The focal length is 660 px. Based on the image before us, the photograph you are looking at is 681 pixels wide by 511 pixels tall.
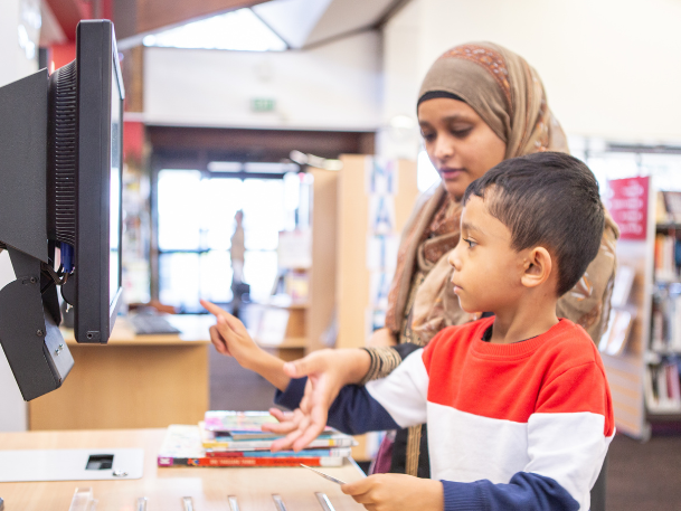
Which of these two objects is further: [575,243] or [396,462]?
[396,462]

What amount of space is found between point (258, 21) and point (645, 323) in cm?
564

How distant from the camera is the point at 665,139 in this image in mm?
5351

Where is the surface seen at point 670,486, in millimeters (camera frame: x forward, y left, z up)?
(3489, -1752, -1229)

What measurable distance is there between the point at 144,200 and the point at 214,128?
1273mm

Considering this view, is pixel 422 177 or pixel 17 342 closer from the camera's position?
pixel 17 342

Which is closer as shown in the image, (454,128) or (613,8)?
(454,128)

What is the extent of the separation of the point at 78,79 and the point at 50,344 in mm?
314

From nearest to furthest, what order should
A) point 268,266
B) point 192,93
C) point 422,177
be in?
point 422,177 → point 192,93 → point 268,266

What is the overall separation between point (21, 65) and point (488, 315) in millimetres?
1572

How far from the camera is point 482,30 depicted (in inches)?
215

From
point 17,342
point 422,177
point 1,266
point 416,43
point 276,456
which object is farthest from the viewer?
point 416,43

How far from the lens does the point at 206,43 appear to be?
26.0 feet

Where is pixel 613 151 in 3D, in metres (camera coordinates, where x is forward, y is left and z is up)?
(6.64, -2.75, 1.05)

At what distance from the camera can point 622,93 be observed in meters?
5.00

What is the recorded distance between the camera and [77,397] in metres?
2.76

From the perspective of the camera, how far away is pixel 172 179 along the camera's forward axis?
9050 millimetres

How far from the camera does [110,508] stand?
3.15ft

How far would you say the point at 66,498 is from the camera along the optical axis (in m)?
1.00

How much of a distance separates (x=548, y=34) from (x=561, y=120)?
0.94m

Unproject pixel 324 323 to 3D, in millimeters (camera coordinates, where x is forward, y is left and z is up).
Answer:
(4386, 103, -451)

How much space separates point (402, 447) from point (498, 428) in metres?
0.38

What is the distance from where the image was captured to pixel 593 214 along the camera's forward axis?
867mm
